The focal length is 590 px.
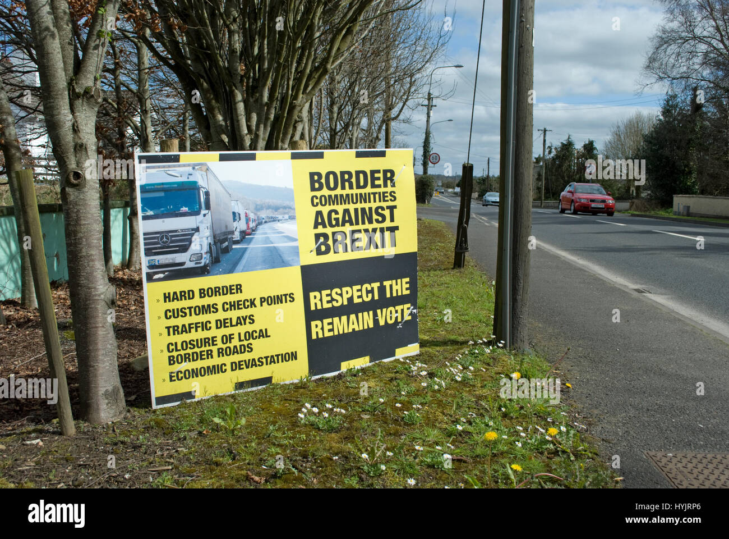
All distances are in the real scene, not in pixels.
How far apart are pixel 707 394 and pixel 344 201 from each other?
10.9 feet

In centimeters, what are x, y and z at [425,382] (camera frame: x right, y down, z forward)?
(50, 92, 482)

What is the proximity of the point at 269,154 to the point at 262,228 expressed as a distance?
59cm

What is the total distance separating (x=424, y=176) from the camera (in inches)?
1858

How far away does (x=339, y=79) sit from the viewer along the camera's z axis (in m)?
15.1

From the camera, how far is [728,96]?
31.9 meters

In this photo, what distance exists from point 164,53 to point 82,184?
32.9ft

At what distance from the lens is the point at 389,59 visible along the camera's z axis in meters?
16.5

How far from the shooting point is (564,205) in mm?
30688

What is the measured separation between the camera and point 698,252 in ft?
42.4

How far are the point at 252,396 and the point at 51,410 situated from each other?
1.42 m

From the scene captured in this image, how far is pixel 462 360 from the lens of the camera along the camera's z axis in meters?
5.32

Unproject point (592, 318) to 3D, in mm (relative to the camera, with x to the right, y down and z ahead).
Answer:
(2781, 599, 7188)

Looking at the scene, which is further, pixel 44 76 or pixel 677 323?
pixel 677 323

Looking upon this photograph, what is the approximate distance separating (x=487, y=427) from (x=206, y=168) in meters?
2.70

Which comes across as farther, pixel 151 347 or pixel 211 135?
pixel 211 135

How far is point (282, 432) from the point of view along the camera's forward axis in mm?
3852

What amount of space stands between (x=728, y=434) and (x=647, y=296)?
4.93 metres

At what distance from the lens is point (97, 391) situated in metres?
3.93
